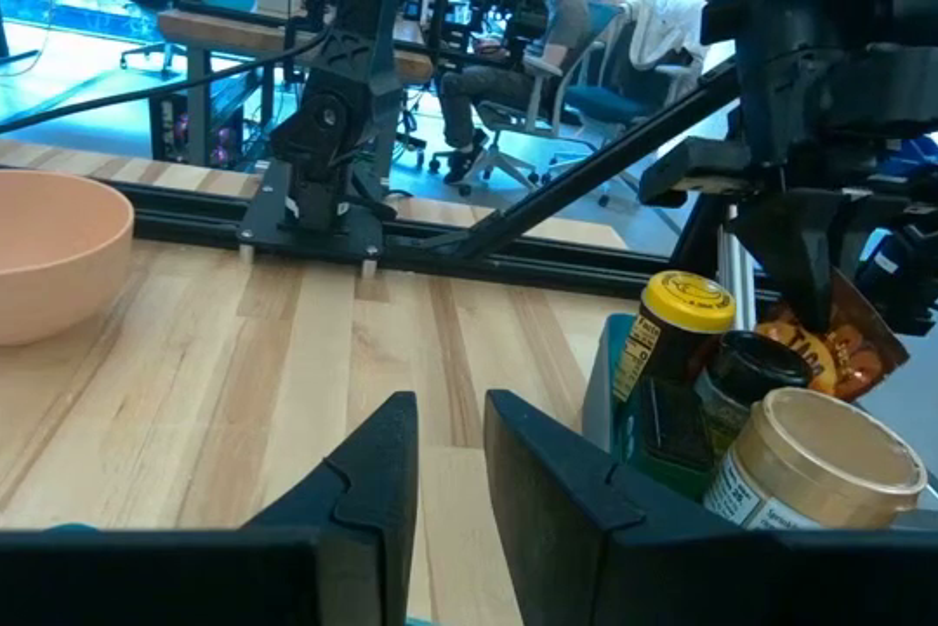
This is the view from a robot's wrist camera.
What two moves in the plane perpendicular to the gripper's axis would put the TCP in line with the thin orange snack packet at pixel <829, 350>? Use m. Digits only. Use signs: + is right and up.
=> [0.219, -0.064]
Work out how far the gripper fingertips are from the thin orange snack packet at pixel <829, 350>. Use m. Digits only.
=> 0.293
